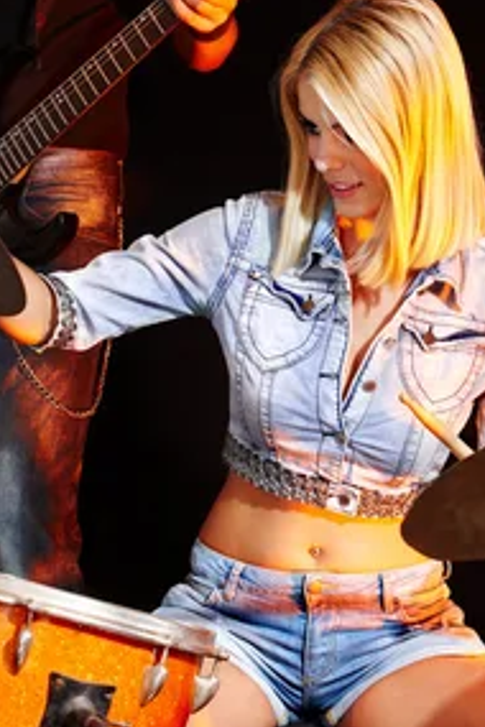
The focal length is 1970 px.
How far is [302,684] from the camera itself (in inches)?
118

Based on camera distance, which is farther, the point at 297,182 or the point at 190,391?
the point at 190,391

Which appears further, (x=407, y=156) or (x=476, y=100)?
(x=476, y=100)

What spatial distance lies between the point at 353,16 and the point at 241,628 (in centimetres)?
98

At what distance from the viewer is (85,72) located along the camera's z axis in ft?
12.0

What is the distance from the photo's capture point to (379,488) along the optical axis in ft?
10.2

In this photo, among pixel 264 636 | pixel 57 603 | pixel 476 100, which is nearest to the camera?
pixel 57 603

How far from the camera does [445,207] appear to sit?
10.2 ft

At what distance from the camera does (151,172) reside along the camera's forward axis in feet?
12.5

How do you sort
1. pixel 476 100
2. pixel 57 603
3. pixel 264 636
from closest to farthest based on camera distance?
pixel 57 603, pixel 264 636, pixel 476 100

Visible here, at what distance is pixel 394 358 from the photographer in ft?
10.3

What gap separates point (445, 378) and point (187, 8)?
94 centimetres

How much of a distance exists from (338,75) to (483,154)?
0.70 meters

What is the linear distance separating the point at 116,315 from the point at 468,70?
2.98 ft

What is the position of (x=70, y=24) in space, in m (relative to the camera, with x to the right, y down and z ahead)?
(-0.32, -0.64, 3.71)

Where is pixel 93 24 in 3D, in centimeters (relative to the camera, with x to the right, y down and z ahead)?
(-28, -64, 370)

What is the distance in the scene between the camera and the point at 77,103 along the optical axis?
366cm

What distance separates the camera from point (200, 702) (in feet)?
8.66

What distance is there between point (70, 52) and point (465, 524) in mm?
1627

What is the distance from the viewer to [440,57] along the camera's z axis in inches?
122

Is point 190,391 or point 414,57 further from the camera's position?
point 190,391

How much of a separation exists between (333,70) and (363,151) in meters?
0.14

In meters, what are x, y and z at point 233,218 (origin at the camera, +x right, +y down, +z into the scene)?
(-0.01, -0.24, 3.23)
